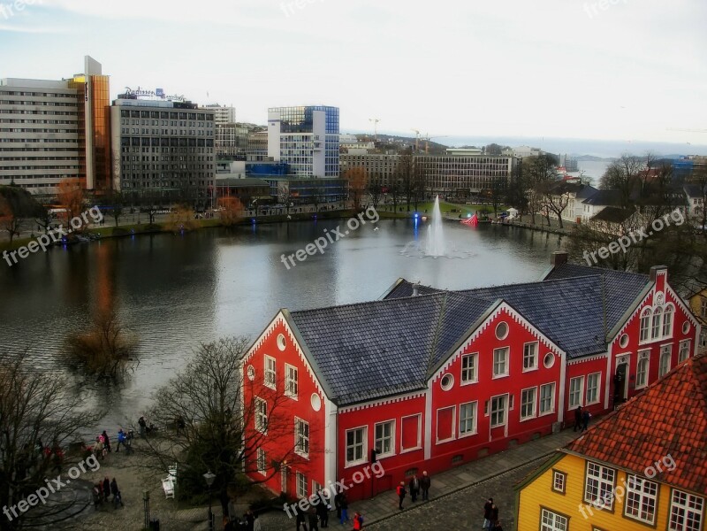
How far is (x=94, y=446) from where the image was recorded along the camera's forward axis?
123 ft

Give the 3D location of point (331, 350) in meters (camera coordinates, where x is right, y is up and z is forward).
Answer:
(-0.89, -3.48, 32.12)

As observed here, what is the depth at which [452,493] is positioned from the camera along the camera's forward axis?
31812 mm

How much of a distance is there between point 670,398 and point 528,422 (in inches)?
585

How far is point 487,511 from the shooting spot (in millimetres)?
27938

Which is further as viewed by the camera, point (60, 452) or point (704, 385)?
point (60, 452)

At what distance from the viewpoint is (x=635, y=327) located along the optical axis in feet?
135

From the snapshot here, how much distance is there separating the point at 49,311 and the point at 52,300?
4.91 metres

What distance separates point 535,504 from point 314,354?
10.9 meters

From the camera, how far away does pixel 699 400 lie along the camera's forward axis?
73.3 ft

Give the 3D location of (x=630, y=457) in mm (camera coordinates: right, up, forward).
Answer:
(7778, -5372, 21859)

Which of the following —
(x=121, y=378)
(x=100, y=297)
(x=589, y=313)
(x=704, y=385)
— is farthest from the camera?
(x=100, y=297)

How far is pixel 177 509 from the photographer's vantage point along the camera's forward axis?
1256 inches

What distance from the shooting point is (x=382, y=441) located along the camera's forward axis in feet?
105

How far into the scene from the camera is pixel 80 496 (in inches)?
1296

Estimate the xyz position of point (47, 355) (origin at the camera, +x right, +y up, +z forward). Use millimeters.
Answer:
(-22332, -6542, 56781)

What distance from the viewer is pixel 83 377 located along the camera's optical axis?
5231 cm

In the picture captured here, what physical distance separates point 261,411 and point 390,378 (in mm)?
6127

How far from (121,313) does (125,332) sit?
24.7ft

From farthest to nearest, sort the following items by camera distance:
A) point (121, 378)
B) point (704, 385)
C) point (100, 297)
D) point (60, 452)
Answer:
point (100, 297) > point (121, 378) > point (60, 452) > point (704, 385)

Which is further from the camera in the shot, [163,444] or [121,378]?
[121,378]

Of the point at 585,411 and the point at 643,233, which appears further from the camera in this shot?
the point at 643,233

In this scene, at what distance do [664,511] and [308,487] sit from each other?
14.9 metres
